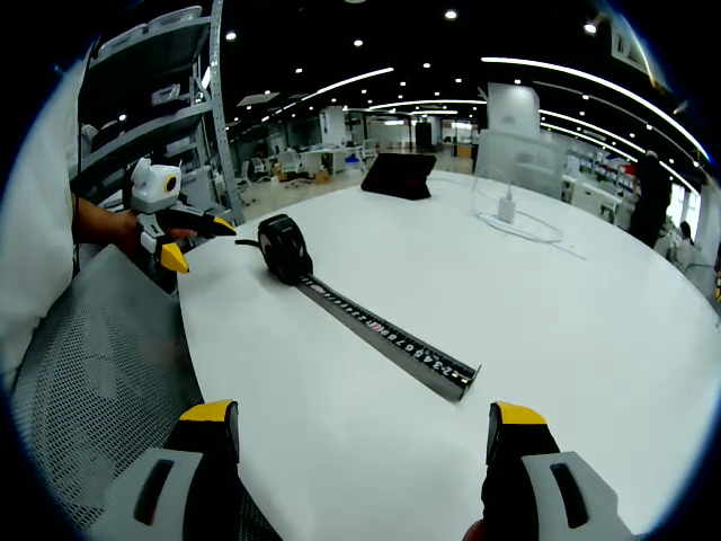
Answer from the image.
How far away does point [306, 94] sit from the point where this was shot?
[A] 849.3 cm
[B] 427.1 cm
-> [B]
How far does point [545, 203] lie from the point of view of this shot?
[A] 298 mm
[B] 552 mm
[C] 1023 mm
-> [B]
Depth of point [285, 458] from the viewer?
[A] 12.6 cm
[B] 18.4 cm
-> [A]
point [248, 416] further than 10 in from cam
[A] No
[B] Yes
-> [A]
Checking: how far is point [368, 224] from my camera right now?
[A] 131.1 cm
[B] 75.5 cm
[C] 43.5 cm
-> [C]
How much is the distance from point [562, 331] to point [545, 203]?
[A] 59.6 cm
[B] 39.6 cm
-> [A]
